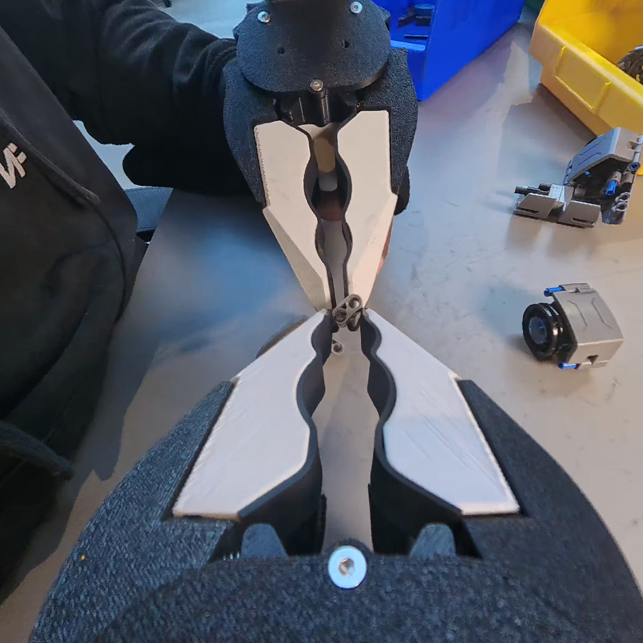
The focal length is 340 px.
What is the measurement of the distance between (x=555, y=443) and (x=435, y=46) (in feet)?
1.237

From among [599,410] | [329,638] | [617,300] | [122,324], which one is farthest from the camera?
[122,324]

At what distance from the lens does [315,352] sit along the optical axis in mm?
105

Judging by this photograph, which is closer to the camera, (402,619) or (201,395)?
(402,619)

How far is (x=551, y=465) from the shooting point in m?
0.065

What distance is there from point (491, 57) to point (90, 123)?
45.3cm

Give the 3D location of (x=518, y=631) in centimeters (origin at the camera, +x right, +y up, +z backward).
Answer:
(2.6, -4.1, -4.0)

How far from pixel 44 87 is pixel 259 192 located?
0.197 m

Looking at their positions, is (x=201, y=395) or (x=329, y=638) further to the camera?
(x=201, y=395)

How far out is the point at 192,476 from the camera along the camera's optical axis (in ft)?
0.227

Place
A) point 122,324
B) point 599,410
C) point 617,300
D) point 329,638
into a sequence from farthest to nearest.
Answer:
point 122,324, point 617,300, point 599,410, point 329,638

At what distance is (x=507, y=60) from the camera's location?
42.4cm

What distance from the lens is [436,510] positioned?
6.0cm

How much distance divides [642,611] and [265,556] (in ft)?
0.187

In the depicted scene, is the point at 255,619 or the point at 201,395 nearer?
the point at 255,619

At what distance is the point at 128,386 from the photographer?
8.74 inches

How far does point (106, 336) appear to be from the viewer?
0.776 ft

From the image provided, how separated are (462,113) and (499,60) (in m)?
0.139

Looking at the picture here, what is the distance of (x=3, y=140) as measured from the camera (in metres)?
0.208

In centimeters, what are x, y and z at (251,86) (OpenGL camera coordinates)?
(-3.2, 11.0, -17.6)

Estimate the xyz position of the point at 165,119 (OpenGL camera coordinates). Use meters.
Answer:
(-0.126, 0.164, -0.310)

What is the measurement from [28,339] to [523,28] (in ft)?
2.139

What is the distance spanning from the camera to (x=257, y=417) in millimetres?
83
